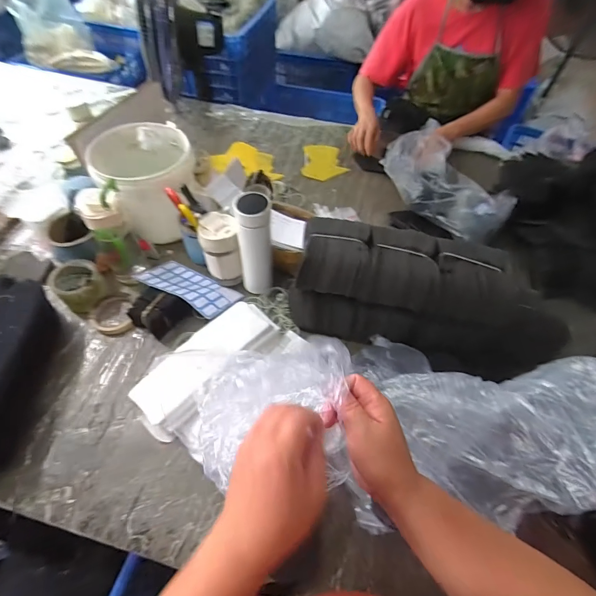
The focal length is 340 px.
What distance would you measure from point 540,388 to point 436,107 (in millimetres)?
1017

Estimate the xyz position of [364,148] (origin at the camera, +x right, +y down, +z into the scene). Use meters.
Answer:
(0.192, -0.431, 0.989)

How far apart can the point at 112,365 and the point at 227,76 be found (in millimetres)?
1215

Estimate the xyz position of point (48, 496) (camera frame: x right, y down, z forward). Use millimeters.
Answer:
(-380, 302, 522)

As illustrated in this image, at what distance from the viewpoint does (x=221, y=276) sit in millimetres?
728

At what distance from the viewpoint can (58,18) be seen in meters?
2.026

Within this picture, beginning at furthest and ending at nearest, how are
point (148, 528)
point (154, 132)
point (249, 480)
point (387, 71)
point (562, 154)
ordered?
1. point (562, 154)
2. point (387, 71)
3. point (154, 132)
4. point (148, 528)
5. point (249, 480)

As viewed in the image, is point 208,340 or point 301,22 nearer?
point 208,340

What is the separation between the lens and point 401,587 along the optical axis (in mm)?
471

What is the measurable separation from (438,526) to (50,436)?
602 millimetres

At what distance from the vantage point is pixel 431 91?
1055 millimetres

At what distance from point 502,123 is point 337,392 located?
6.832ft

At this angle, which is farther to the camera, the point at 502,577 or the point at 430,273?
the point at 430,273

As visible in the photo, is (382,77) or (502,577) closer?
(502,577)

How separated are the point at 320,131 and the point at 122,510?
109.5cm

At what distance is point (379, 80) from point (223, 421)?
1.141 metres

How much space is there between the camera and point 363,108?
1.029 meters

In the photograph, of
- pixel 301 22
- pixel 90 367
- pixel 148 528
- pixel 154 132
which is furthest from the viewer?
pixel 301 22

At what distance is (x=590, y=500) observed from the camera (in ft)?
0.923

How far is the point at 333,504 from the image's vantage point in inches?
20.90

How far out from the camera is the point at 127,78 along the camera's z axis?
7.084 ft

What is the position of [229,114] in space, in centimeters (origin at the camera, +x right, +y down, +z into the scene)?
(-23.4, -62.3, 116.8)

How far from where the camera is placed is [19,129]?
115.3 cm
